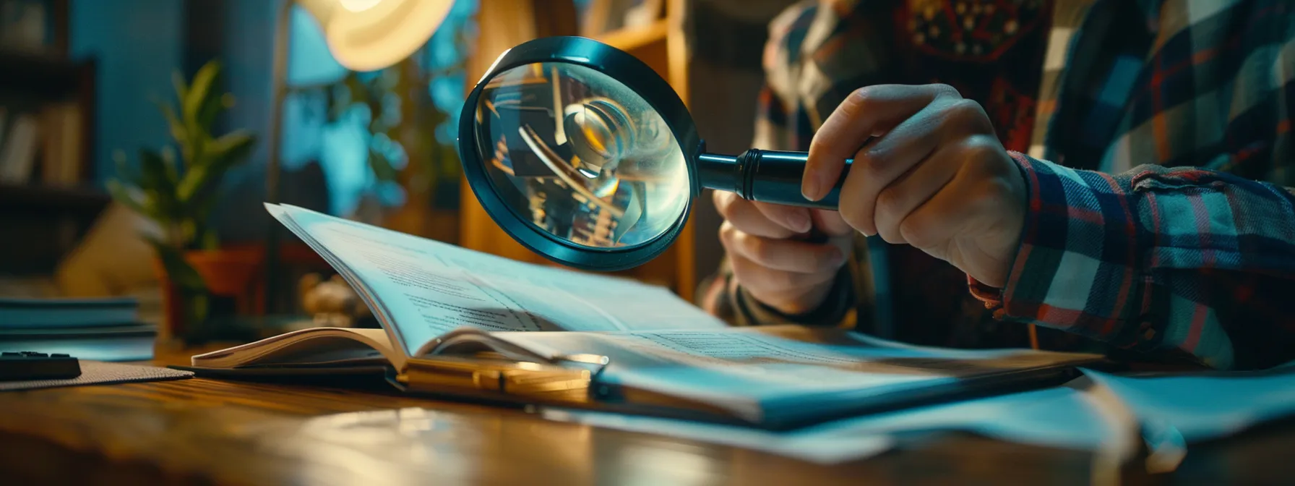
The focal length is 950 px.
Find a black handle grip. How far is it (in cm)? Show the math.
Location: (765, 176)
Opposite edges: (697, 168), (840, 188)
Size in pixels = √((840 - 697)² + (188 - 168)²) = 144 px
Actual size ≈ 6.7 cm
Depth = focal length · actual size / size in pixels = 950 · 6.7 / 144 = 44.2 cm
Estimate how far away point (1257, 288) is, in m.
0.46
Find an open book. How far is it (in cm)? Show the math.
Location: (600, 341)
Opposite edges: (192, 361), (1098, 361)
Size in pixels = 1098 - 192 = 906 px
Actual size ≈ 38.4 cm
Depth = focal length · actual size / size in pixels = 950 · 38.4 / 906 = 40.3 cm
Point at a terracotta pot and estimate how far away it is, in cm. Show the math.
Location: (217, 283)
Opposite edges: (162, 305), (261, 259)
Size in pixels = √((261 - 162)² + (305 - 259)²) = 109 px
Actual size ≈ 11.5 cm
Depth = focal length · actual size / size in pixels = 950 · 11.5 / 109 = 100.2 cm
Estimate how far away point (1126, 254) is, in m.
0.44
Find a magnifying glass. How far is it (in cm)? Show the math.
Location: (598, 157)
Opposite edges: (459, 122), (835, 207)
Size in pixels = √((835 - 459)² + (207 - 122)²) = 385 px
Actual size ≈ 19.3 cm
Depth = focal length · actual size / size in pixels = 950 · 19.3 / 385 = 47.6 cm
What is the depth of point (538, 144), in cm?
48.1
